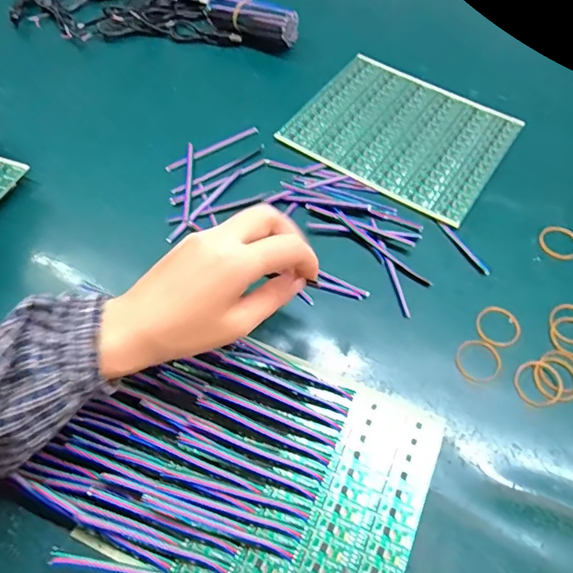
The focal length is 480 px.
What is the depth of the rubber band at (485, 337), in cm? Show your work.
Edges: (475, 326), (520, 326)
True size ≈ 3.5 cm
Size in pixels = 520 - 475 = 45 px
Distance = focal length × true size / size in pixels = 480 × 3.5 / 45 = 37.3 cm
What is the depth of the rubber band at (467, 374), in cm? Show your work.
Edges: (455, 361), (501, 361)
True size ≈ 3.5 cm
Size in pixels = 501 - 455 = 46 px
Distance = focal length × true size / size in pixels = 480 × 3.5 / 46 = 36.5 cm
